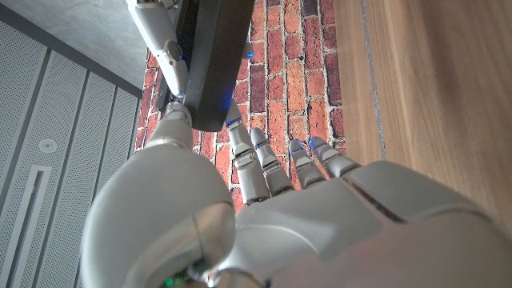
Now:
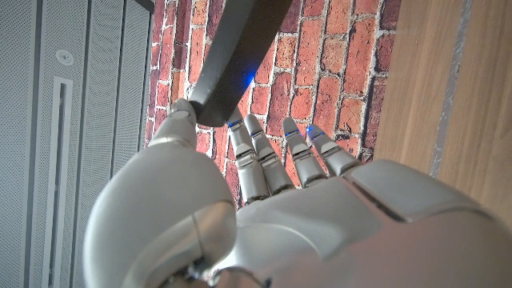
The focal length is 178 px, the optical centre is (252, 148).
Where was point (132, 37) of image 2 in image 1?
[119, 120]
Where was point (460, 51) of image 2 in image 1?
[381, 131]
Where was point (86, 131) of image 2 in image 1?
[57, 218]
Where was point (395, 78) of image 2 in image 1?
[350, 142]
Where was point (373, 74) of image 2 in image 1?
[332, 139]
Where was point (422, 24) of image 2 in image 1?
[355, 106]
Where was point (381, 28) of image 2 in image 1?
[330, 104]
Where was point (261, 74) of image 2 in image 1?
hidden
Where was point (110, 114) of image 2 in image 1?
[87, 195]
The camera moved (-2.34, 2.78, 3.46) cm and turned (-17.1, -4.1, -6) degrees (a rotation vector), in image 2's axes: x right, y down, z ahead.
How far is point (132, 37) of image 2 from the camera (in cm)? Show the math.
In image 1: (119, 120)
Lens distortion: small, but non-square pixels can throw off triangulation
Depth by eye ≈ 127.7 cm
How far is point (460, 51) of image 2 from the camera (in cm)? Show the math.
In image 1: (381, 131)
Lens distortion: small, but non-square pixels can throw off triangulation
Depth by eye ≈ 22.1 cm
